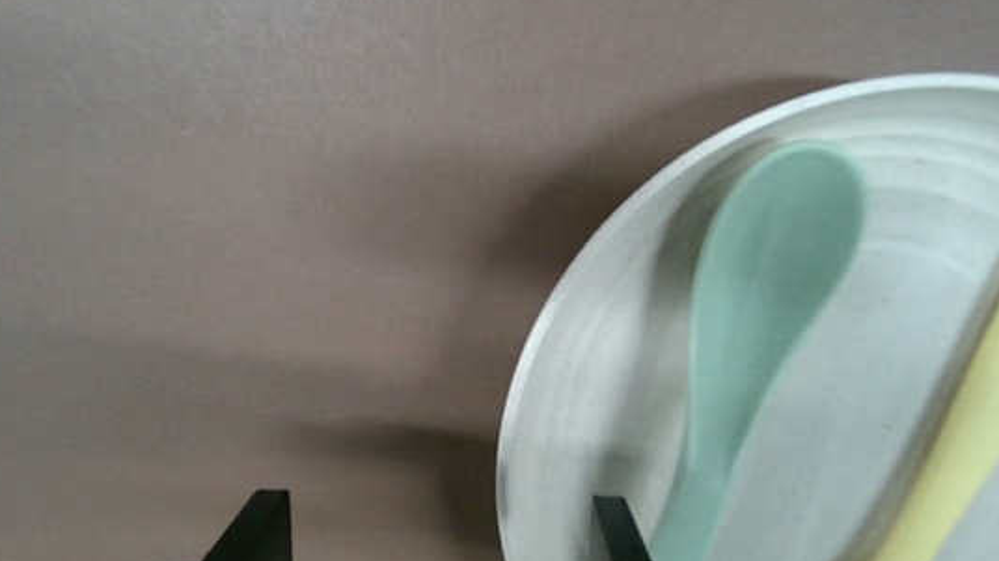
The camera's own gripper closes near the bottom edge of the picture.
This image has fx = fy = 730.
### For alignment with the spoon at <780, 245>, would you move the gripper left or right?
right

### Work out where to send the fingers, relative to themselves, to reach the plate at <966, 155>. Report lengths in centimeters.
right by 13.5 centimeters, up by 9.2 centimeters, forward by 3.0 centimeters

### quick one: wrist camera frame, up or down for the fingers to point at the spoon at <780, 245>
up

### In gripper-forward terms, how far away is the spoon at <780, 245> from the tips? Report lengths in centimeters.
2.3 centimeters

